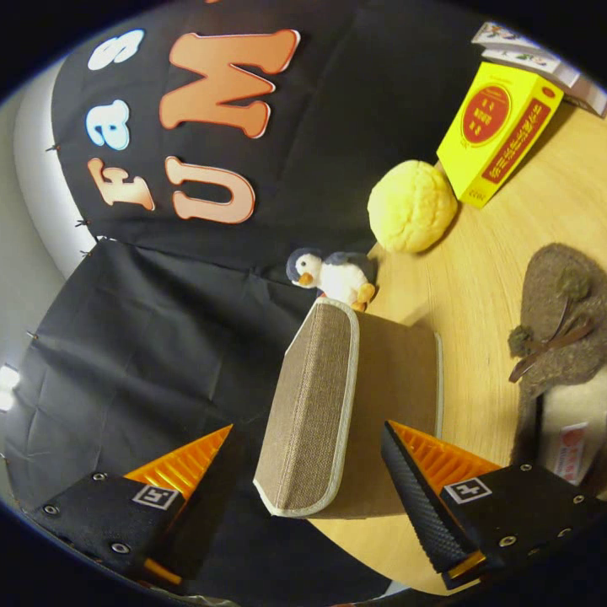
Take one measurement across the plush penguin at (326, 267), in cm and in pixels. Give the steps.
Real size ~ 21.1 cm
Edges: (291, 253), (375, 288)
Size in the image = sqrt((375 - 291)**2 + (288 - 253)**2) = 91 px
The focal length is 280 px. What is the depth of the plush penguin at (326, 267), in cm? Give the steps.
Depth = focal length * real size / size in the image = 280 * 21.1 / 91 = 64.9 cm
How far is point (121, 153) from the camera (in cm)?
59.0
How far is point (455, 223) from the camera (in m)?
0.38
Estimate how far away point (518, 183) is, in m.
0.24
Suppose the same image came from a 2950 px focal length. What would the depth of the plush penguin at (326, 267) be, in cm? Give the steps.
Depth = focal length * real size / size in the image = 2950 * 21.1 / 91 = 684.0 cm
